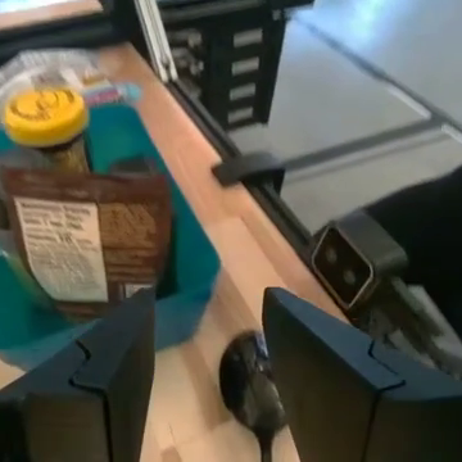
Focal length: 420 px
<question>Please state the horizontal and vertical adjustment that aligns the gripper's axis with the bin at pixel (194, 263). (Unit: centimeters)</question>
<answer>0.1 centimeters left, 4.1 centimeters down</answer>
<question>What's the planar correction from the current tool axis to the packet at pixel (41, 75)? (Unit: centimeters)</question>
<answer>14.1 centimeters left, 6.4 centimeters up</answer>
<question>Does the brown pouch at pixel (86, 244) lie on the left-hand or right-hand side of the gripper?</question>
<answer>left</answer>
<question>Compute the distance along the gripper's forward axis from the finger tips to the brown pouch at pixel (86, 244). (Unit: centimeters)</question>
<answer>9.4 centimeters</answer>
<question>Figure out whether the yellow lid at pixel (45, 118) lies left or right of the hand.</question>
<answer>left</answer>
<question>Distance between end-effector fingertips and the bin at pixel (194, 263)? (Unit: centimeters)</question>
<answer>12.7 centimeters</answer>
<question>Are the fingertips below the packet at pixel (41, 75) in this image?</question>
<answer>yes</answer>
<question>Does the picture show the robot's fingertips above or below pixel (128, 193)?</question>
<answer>below</answer>
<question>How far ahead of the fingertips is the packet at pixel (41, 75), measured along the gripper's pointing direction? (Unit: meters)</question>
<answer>0.328 meters</answer>
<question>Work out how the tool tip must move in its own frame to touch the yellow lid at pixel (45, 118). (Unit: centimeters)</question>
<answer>8.5 centimeters left, 3.7 centimeters up, 14.7 centimeters forward</answer>
